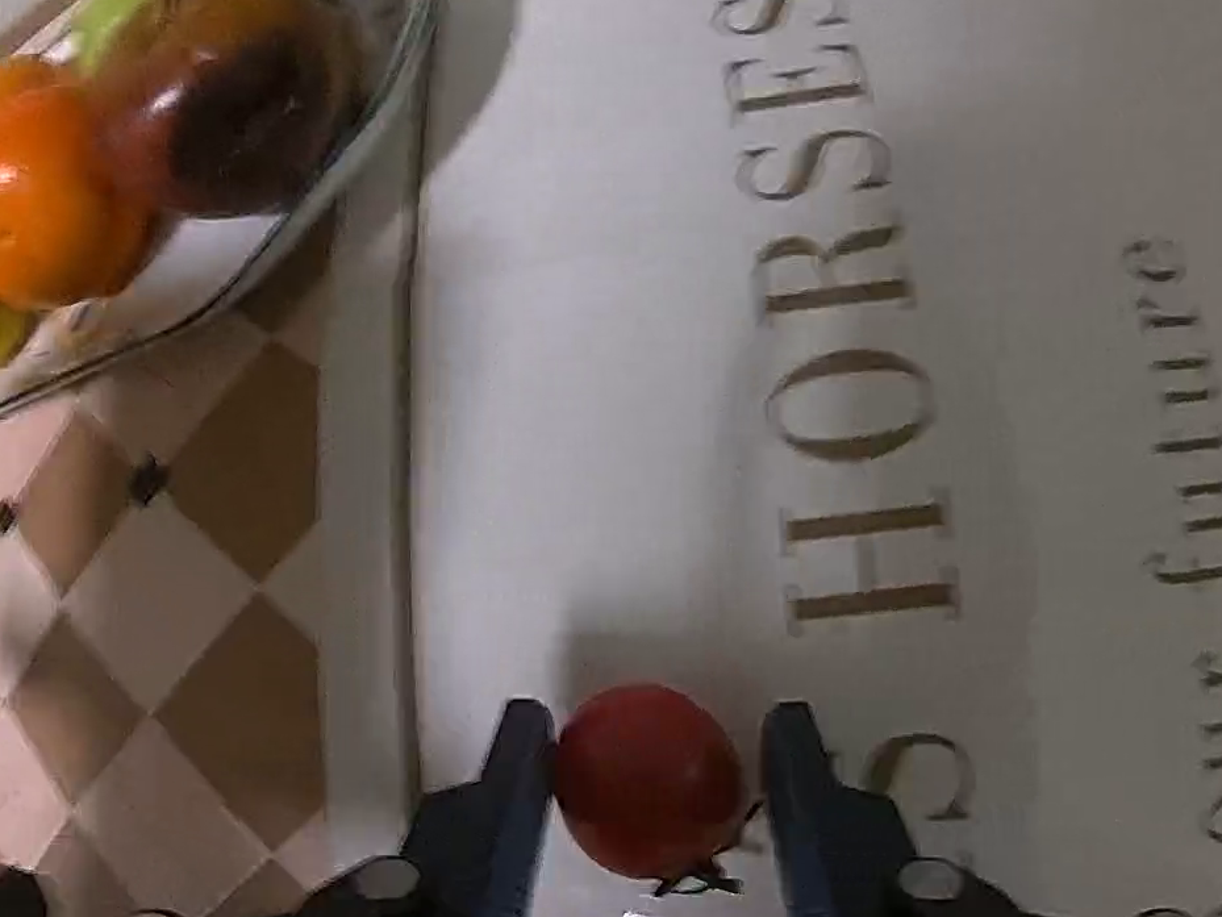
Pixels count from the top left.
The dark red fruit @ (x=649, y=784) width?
It's about 3.0 cm across.

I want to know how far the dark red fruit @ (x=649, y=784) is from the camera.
I'd say 11.1 cm.

